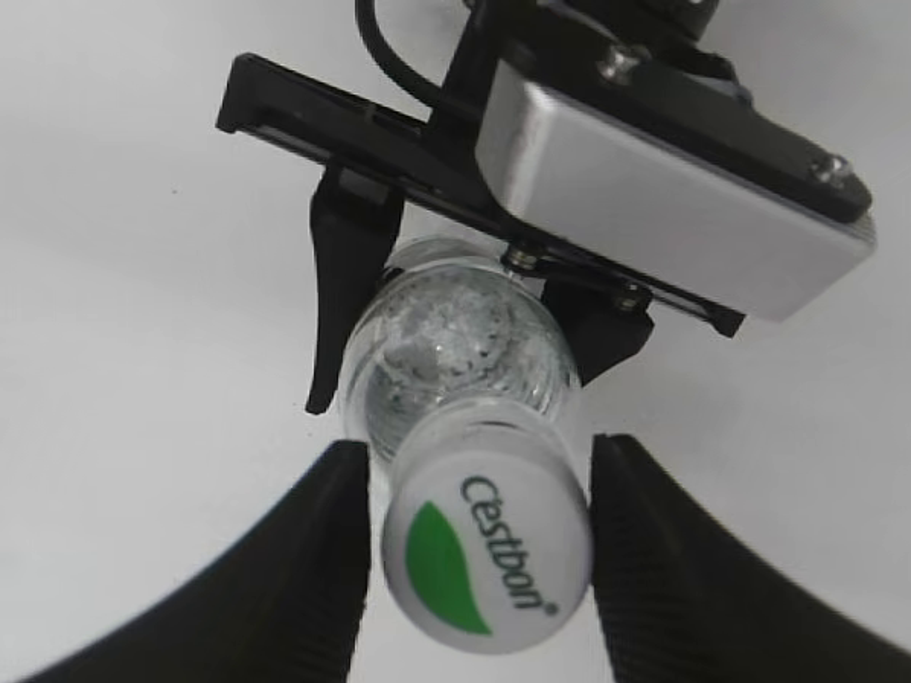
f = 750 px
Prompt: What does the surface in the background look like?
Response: It is a plain, pale whitish-grey surface.

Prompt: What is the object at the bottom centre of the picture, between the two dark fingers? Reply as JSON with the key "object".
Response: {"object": "bottle with a white cap"}

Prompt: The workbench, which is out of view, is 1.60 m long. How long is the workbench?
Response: 1.60 m

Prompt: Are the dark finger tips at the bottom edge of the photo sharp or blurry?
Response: They are blurry and out of focus.

